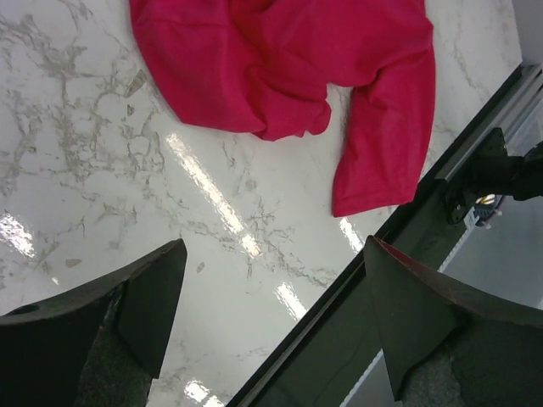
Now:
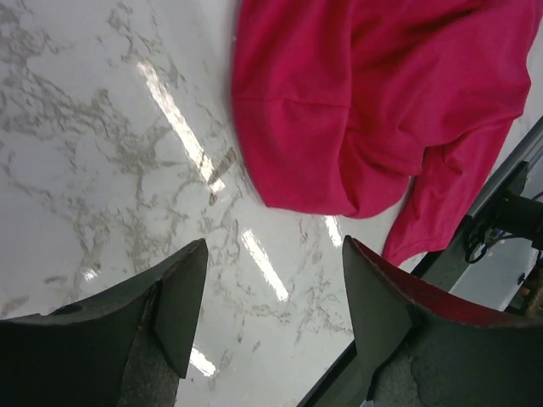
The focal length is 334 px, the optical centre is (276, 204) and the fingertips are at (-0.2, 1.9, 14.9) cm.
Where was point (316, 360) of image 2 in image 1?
[278, 304]
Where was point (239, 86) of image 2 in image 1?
[133, 17]
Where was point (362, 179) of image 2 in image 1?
[267, 100]
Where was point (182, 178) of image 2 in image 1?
[100, 88]
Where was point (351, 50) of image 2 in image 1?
out of view
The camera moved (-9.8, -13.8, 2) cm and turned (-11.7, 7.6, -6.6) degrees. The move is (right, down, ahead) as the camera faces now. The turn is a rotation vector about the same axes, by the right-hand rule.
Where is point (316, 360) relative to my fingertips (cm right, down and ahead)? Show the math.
In image 1: (278, 304)
Lens distortion: small
Without the rotation = (278, 304) rotated by (11.7, -7.6, 6.6) degrees = (227, 231)
Parallax in y = 231 − 360 = -129 px
Pixels from centre = 231 − 204 = 27 px
Depth = (focal length × move down − pixels from centre × move ahead) ÷ parallax = (334 × (-13.8) − 27 × 2) ÷ (-129) = (-4609.2 − 54) ÷ (-129) = -4663.2 ÷ (-129) = 36.1 cm
Right of the camera = (x − centre x) × depth ÷ focal length = (316 − 276) × 36.1 ÷ 334 = 4.3 cm
Down from the camera = (y − centre y) × depth ÷ focal length = (360 − 204) × 36.1 ÷ 334 = 16.9 cm
Offset = (right, down, depth) − fingertips = (4.3, 16.9, 36.1) − (-0.2, 1.9, 14.9) = (4.5, 15.0, 21.2) cm
Between the fingers? no
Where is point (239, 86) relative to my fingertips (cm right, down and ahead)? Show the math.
In image 1: (133, 17)
Lens distortion: small
Without the rotation = (133, 17) rotated by (11.7, -7.6, 6.6) degrees = (80, -128)
Parallax in y = -128 − 86 = -214 px
Pixels from centre = -128 − 204 = -332 px
Depth = (focal length × move down − pixels from centre × move ahead) ÷ parallax = (334 × (-13.8) − (-332) × 2) ÷ (-214) = (-4609.2 − (-664)) ÷ (-214) = -3945.2 ÷ (-214) = 18.4 cm
Right of the camera = (x − centre x) × depth ÷ focal length = (239 − 276) × 18.4 ÷ 334 = -2.0 cm
Down from the camera = (y − centre y) × depth ÷ focal length = (86 − 204) × 18.4 ÷ 334 = -6.5 cm
Offset = (right, down, depth) − fingertips = (-2.0, -6.5, 18.4) − (-0.2, 1.9, 14.9) = (-1.8, -8.4, 3.5) cm
Between the fingers? no
